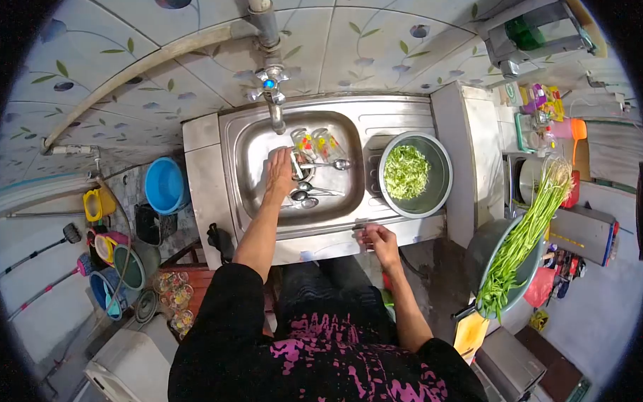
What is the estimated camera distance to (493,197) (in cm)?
49.4

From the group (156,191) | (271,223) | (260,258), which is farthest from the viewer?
(156,191)

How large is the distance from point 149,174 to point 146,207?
0.240 metres

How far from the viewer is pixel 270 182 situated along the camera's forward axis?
23.52 inches

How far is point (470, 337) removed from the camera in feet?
1.804

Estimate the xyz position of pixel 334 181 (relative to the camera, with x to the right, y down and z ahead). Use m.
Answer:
(0.045, -0.065, 0.730)

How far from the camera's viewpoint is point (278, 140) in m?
0.709

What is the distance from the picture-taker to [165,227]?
1098 mm

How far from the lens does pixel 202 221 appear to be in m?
0.596

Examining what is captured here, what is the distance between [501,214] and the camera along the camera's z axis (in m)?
0.505

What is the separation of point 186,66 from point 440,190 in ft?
2.255

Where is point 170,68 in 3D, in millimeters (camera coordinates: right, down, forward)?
(-261, -235, 255)

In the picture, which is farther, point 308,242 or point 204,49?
point 308,242

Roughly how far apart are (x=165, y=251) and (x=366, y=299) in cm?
146.8

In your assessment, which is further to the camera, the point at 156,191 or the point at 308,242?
the point at 156,191

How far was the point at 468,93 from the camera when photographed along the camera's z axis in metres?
0.442

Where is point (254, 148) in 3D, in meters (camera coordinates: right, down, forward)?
(-0.221, -0.174, 0.681)

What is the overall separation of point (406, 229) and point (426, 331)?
0.365m

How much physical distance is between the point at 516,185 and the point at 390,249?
76.1 centimetres

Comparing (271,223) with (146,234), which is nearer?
(271,223)

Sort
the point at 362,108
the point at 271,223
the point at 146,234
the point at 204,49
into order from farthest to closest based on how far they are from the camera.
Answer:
1. the point at 146,234
2. the point at 362,108
3. the point at 271,223
4. the point at 204,49

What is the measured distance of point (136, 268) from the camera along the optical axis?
1.005m

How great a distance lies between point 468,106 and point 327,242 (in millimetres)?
582
